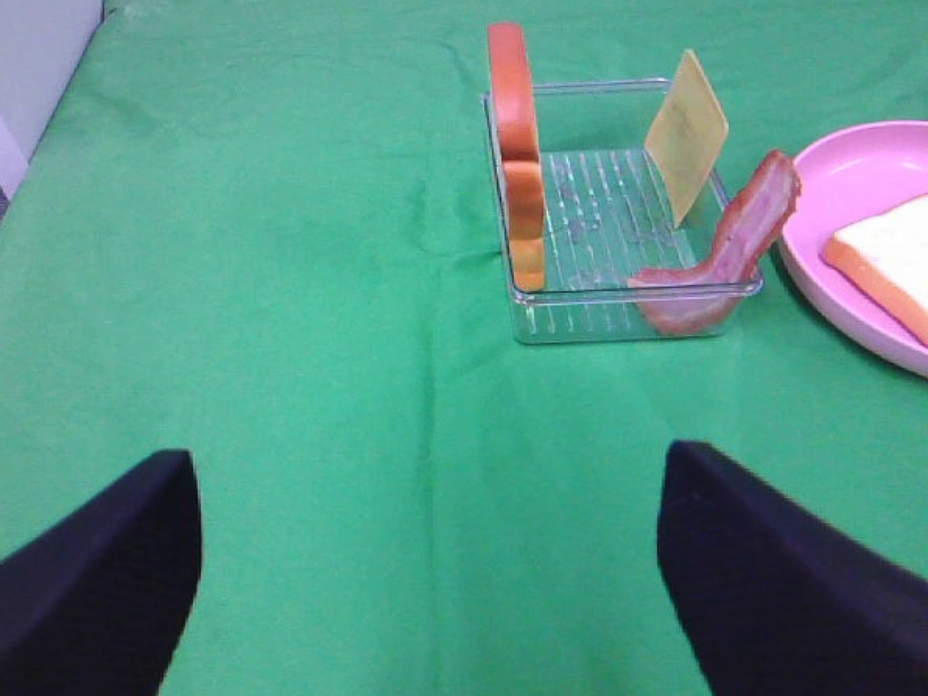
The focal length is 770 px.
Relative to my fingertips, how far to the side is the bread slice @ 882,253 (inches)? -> 10 inches right
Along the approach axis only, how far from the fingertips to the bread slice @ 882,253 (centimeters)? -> 32 centimeters
